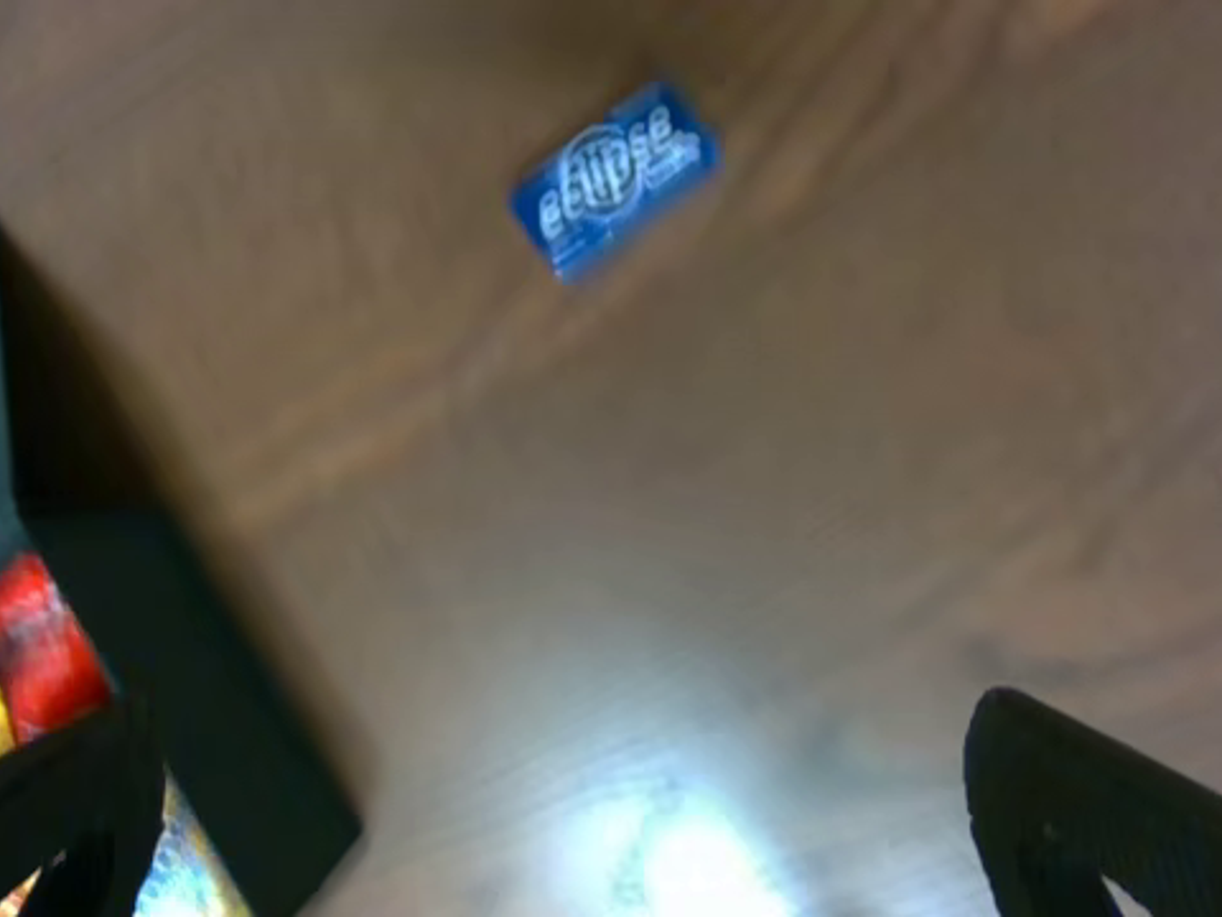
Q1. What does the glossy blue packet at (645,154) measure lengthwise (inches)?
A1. I'd put the glossy blue packet at (645,154) at 3.0in.

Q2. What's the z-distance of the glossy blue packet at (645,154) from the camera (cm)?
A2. 30.9cm from the camera.

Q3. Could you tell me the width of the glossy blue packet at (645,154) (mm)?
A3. roughly 41mm

